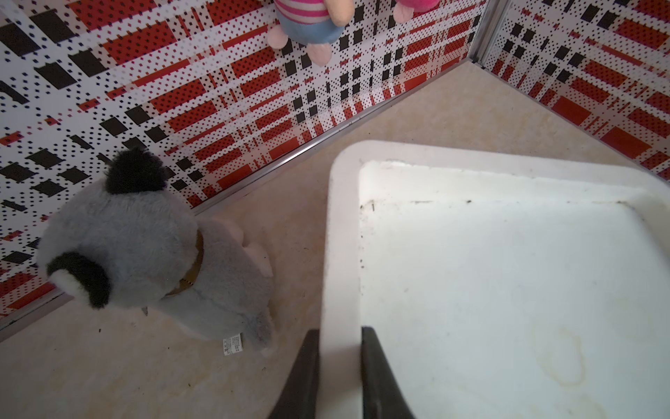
(1) Let me know the depth of pixel 188,86.
Solution: Looks like 326 millimeters.
(2) Estimate how far from the lens pixel 564,46 is.
Solution: The depth is 499 millimeters.
(3) Tell me if pixel 484,169 is farther away than pixel 480,68.
Solution: no
(4) Guess how far pixel 343,79 is from the lens.
Solution: 488 millimeters or so.
